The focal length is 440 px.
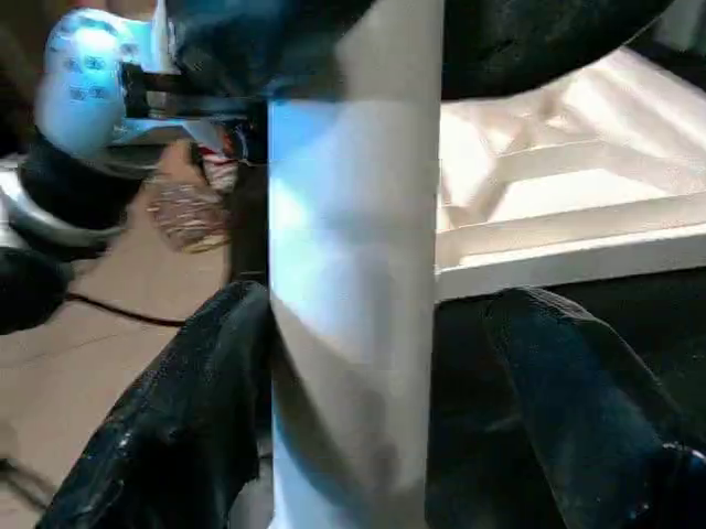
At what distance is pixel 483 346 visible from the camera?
0.33 meters

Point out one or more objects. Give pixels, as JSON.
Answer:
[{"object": "tube", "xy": [353, 330]}]

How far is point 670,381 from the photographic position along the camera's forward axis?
0.925 ft

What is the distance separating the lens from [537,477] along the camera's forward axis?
249 millimetres
